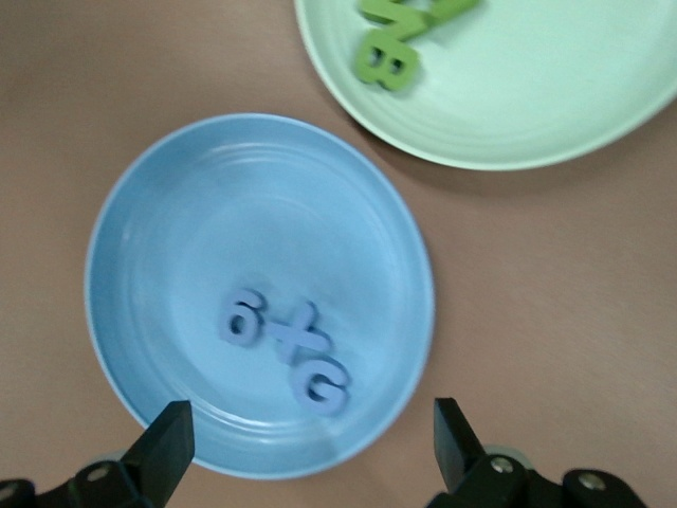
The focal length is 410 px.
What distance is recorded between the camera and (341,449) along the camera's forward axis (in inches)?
8.67

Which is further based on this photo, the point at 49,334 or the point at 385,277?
the point at 49,334

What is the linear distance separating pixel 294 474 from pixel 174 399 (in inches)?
3.46

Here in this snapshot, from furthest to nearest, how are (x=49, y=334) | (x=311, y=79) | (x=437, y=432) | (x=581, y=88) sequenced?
(x=49, y=334) → (x=311, y=79) → (x=581, y=88) → (x=437, y=432)

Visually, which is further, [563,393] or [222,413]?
[222,413]

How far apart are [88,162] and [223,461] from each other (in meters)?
0.206

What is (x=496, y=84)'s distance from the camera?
8.45 inches

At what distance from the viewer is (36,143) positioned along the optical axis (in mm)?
271

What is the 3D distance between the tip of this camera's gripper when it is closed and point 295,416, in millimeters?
85

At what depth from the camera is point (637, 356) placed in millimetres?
211

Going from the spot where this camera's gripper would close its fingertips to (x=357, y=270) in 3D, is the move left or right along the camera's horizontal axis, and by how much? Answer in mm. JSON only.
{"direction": "right", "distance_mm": 20}

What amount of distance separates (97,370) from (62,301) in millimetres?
53

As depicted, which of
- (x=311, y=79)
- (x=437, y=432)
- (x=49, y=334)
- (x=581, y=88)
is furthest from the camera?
(x=49, y=334)

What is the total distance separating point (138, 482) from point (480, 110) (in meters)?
0.216

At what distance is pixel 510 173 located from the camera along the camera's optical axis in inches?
8.59

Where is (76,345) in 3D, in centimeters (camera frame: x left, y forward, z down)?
(17.8, 27.3, 6.0)

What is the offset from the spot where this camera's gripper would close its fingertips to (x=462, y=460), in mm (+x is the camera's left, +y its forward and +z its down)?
(-45, -51, -3)

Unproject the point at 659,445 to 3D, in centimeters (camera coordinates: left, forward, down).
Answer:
(-16.6, 21.2, 9.9)

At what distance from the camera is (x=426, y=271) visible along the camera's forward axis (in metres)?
0.205

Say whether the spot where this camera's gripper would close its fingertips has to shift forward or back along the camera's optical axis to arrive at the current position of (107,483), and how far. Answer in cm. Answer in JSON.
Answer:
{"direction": "back", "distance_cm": 6.5}

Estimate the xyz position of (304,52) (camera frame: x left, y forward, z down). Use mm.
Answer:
(21, 235, -117)

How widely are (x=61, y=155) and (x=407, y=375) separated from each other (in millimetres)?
260

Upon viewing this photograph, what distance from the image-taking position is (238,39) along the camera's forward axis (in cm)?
24.2

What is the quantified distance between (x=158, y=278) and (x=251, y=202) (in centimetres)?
7.7

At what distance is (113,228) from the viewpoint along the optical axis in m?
0.240

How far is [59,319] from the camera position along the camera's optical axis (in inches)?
10.81

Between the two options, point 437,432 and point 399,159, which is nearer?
point 437,432
